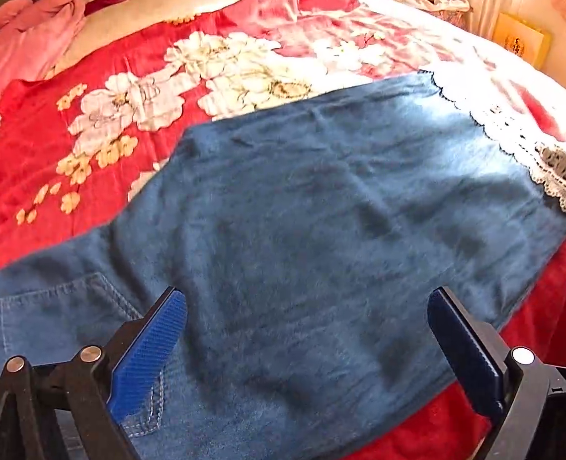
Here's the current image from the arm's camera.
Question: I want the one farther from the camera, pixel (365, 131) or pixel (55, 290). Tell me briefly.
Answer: Pixel (365, 131), I'd say.

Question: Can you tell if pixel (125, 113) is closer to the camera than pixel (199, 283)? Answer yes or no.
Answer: No

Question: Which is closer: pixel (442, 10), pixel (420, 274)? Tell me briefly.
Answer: Pixel (420, 274), it seems.

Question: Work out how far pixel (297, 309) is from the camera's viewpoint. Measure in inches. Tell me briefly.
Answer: Depth: 6.2 inches.

